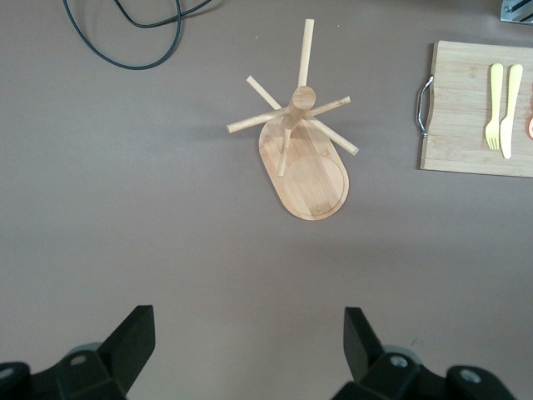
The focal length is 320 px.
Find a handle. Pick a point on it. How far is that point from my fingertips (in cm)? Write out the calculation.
Where the fingertips would meet: at (248, 325), depth ≈ 16.4 cm
Handle: at (515, 74), depth ≈ 59.8 cm
Forward = object depth - fingertip depth = 59.8 - 16.4 = 43.4 cm
Right of the fingertips ≈ 46.9 cm
Down from the fingertips ≈ -30.3 cm
Total distance = sqrt(forward^2 + right^2 + down^2) = sqrt(43.4^2 + 46.9^2 + (-30.3)^2) = 70.7 cm
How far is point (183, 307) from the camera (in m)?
0.653
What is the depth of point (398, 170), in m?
0.636
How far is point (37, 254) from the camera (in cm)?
63.5
